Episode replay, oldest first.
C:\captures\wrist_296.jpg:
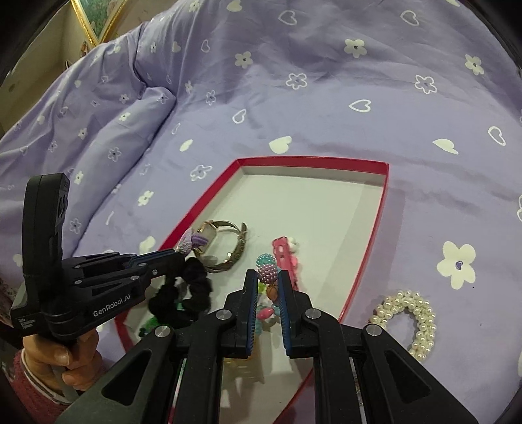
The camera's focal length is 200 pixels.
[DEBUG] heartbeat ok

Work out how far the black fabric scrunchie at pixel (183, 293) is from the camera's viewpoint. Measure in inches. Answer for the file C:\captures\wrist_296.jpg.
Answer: around 8 inches
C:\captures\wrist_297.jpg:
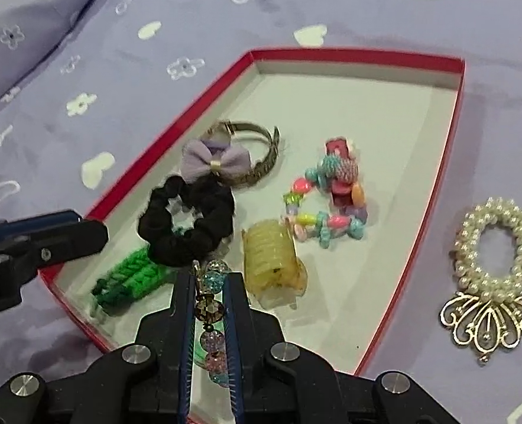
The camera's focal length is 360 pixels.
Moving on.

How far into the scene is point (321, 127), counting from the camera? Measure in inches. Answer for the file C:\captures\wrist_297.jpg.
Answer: around 11 inches
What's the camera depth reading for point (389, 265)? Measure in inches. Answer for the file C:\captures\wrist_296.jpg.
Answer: around 5 inches
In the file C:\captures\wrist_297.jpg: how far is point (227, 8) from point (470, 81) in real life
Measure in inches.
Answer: around 13 inches
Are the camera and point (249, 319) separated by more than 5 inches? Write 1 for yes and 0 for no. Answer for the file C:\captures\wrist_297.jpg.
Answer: 0
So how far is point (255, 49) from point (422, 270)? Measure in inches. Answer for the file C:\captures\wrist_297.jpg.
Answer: around 10 inches
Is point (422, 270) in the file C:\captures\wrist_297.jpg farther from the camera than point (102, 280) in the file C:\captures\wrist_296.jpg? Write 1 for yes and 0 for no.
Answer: 1
